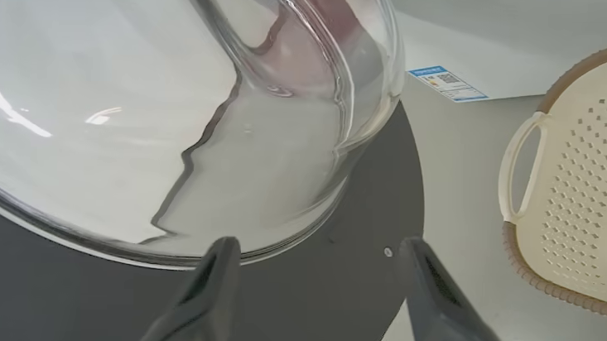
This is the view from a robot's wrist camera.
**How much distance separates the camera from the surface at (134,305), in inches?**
7 in

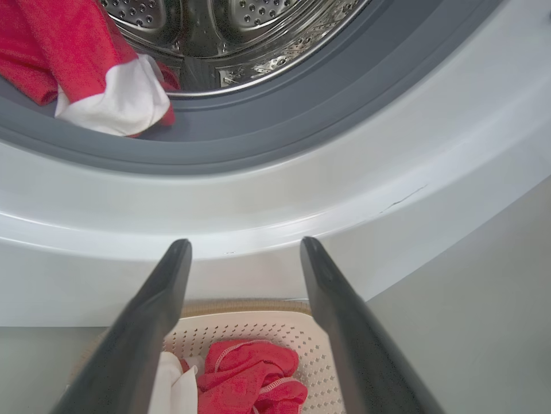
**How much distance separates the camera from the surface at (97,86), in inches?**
6 in

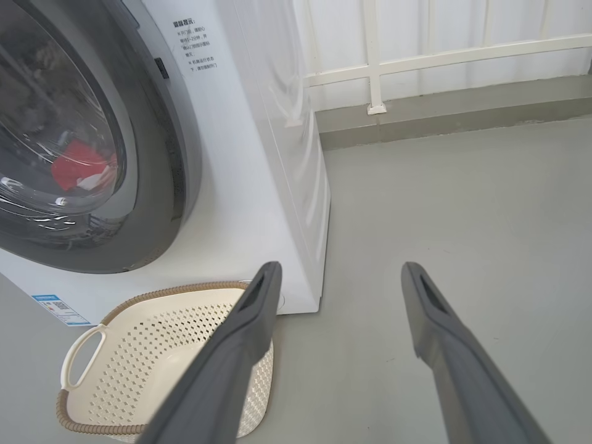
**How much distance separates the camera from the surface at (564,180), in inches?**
27 in

